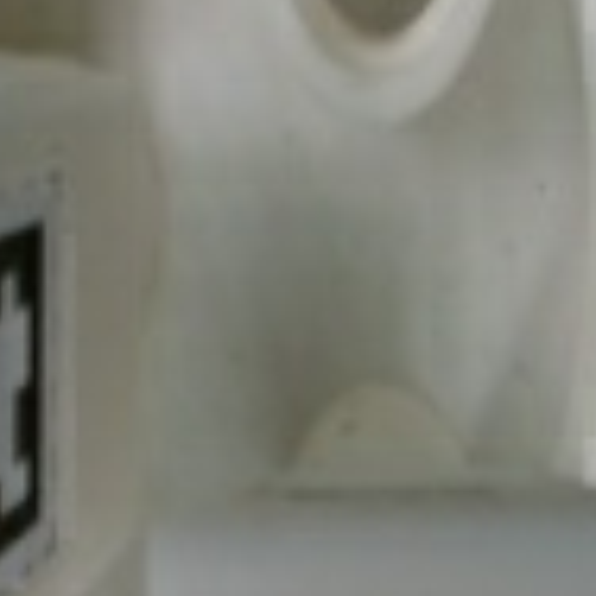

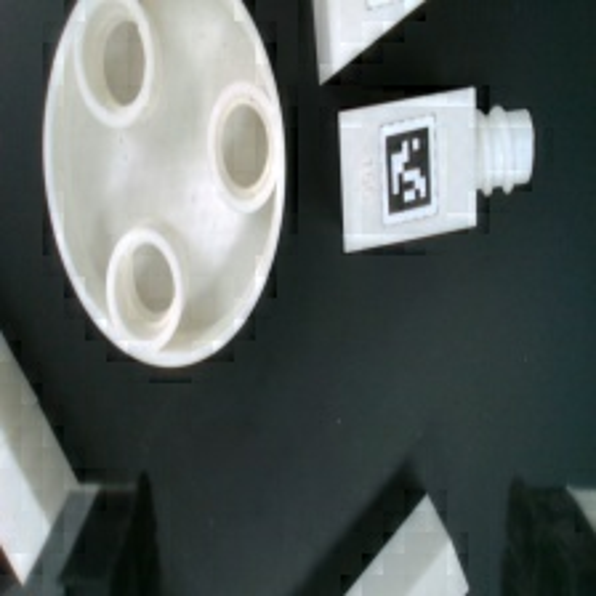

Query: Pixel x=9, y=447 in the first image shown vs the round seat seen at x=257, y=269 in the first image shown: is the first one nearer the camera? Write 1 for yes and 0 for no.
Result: 1
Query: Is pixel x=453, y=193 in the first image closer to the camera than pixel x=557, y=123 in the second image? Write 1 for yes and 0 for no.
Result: 1
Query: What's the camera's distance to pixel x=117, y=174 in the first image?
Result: 5.0 inches
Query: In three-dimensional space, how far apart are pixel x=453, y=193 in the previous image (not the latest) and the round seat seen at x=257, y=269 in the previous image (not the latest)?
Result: 1.2 inches
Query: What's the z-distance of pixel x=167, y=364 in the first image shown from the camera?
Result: 6.0 inches
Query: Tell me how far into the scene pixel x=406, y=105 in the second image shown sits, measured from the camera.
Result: 7.4 inches
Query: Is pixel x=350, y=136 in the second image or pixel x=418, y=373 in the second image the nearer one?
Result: pixel x=350, y=136 in the second image
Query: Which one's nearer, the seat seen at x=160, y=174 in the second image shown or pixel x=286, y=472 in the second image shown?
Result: the seat seen at x=160, y=174 in the second image shown
